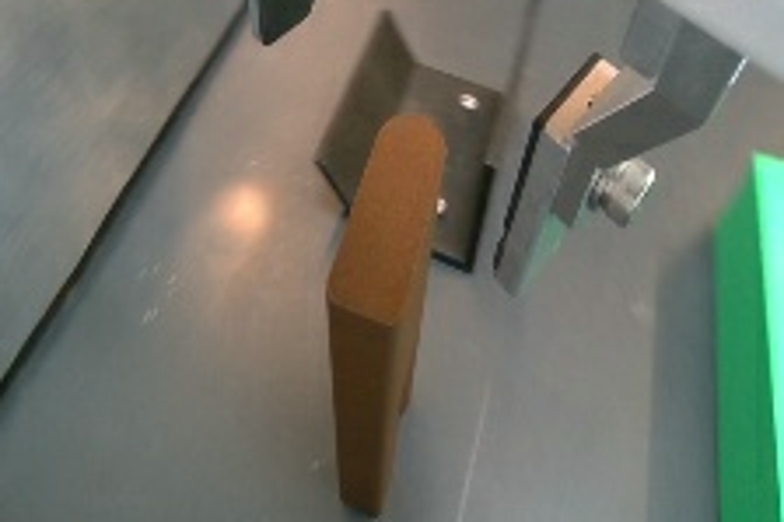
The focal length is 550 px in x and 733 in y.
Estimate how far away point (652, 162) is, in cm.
37.9
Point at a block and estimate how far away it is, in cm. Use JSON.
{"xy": [379, 278], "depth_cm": 16.1}
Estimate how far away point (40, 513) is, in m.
0.28
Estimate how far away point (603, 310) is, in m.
0.33
